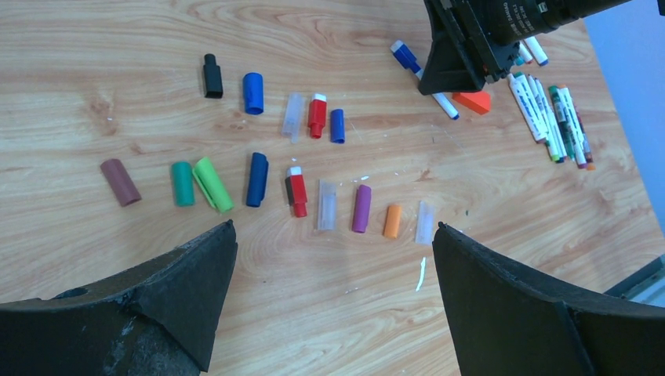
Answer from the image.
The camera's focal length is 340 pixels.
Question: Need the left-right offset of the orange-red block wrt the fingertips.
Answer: 0.166 metres right

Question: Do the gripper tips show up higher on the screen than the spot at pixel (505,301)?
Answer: yes

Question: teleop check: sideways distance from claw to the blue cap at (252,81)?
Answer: 0.068 metres left

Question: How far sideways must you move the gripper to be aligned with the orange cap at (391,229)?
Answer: 0.049 metres right

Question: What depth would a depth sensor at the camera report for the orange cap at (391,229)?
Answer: 0.310 metres

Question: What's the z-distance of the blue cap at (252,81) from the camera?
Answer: 0.272 metres

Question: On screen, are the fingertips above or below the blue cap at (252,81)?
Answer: below

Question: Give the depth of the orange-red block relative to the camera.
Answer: 0.404 metres

